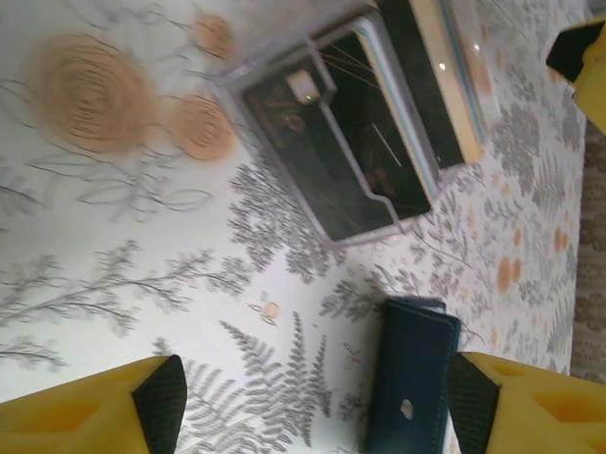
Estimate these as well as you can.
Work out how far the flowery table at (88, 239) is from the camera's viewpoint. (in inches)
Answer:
5.2 inches.
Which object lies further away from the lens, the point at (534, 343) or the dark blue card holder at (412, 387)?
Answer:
The point at (534, 343).
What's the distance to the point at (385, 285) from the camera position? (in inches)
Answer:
10.0 inches.
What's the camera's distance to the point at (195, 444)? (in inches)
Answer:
6.4 inches.
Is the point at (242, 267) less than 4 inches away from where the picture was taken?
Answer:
No.
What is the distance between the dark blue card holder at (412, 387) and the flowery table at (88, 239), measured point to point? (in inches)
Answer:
6.6 inches.
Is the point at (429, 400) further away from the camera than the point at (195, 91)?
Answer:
Yes.
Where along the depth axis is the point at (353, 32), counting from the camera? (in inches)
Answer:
5.6 inches.
